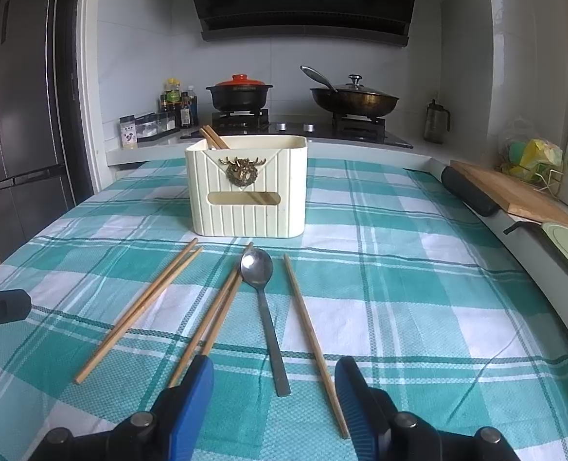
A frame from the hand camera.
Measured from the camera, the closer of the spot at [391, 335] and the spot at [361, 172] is the spot at [391, 335].
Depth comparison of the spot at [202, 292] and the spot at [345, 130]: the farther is the spot at [345, 130].
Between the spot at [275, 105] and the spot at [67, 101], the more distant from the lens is the spot at [275, 105].
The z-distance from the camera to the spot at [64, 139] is eighty centimetres.
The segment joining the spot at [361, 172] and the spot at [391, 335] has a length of fifty-seven centimetres.
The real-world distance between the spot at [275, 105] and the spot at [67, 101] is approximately eighty-nine centimetres.
